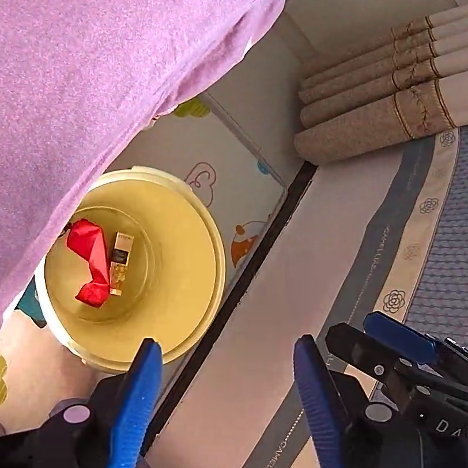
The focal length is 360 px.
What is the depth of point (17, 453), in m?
0.07
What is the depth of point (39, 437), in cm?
6.6
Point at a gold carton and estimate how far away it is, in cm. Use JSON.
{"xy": [120, 263], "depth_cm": 68.6}
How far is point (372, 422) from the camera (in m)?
0.07
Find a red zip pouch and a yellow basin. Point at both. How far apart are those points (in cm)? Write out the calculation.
Red zip pouch: at (89, 255), depth ≈ 64.2 cm
Yellow basin: at (195, 243), depth ≈ 59.1 cm
Offset across the image ≈ 21.2 cm
Depth offset = 64.2 - 59.1 = 5.1 cm
Total distance = √(offset across the image² + depth offset²) = √(21.2² + 5.1²) = 21.8 cm
